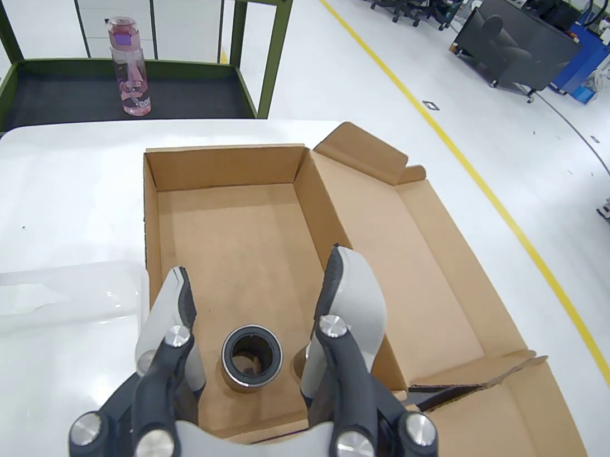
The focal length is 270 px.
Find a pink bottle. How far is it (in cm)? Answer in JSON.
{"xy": [130, 66], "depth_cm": 63.9}
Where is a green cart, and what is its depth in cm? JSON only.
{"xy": [238, 36], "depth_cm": 79.5}
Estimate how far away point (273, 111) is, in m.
1.550
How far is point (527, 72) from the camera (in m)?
2.430
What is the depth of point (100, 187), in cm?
37.0
